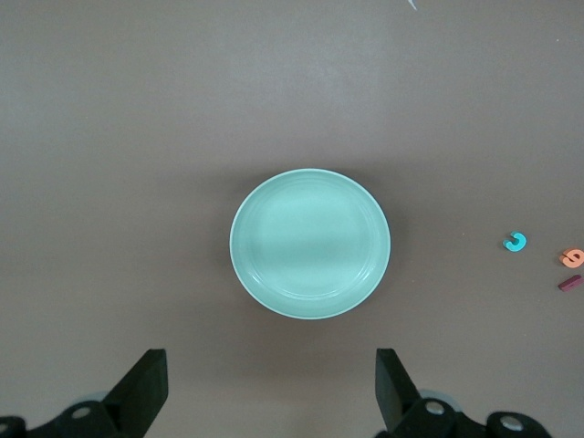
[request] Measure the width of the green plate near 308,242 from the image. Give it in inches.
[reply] 7.7 inches
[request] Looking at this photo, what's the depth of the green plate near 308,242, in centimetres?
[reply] 45.6 centimetres
